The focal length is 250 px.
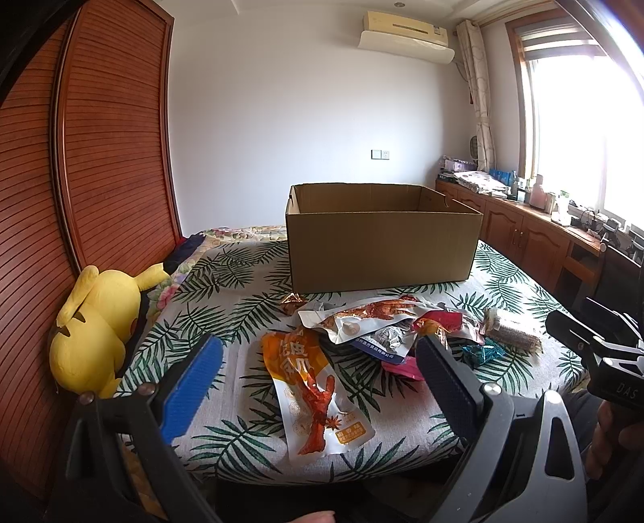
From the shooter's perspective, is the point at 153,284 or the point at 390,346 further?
the point at 153,284

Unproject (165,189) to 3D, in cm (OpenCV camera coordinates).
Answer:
(-79.0, -39.8, 103.9)

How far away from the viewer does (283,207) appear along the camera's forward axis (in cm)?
217.2

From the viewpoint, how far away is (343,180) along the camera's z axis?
6.897 ft

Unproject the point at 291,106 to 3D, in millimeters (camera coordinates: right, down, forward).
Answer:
(-245, -1356, 1752)

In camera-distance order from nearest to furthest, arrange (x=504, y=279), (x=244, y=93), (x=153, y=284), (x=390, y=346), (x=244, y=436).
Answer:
(x=244, y=436) < (x=390, y=346) < (x=504, y=279) < (x=153, y=284) < (x=244, y=93)

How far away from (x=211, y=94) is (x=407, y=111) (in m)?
1.751

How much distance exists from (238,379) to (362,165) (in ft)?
7.005

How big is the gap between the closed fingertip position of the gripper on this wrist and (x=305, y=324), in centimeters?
13.4

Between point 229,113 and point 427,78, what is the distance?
1.840 m

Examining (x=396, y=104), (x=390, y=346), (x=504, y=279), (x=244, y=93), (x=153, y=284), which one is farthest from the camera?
(x=396, y=104)

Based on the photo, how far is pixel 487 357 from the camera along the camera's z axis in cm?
21.5

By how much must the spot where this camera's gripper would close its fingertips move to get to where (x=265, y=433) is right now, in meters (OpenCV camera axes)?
(-0.047, 0.106, 0.041)

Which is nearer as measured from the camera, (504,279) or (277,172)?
(504,279)

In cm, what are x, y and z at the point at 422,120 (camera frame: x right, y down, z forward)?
(94.5, -135.9, 185.7)

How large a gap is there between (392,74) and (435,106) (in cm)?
51.0

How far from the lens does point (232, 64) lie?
149.7 cm

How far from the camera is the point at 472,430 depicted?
0.054m

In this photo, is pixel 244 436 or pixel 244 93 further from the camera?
pixel 244 93

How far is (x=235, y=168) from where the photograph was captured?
1957 mm

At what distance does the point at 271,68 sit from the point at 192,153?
40.56 inches

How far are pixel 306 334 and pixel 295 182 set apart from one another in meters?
1.997

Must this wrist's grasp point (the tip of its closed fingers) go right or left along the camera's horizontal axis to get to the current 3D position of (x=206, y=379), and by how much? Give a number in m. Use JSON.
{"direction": "left", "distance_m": 0.048}

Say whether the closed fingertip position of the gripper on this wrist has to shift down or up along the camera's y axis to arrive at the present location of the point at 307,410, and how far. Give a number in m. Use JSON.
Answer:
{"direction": "down", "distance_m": 0.087}

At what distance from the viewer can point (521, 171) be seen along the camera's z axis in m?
1.361

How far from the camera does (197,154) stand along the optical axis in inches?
72.91

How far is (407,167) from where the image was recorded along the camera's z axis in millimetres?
2068
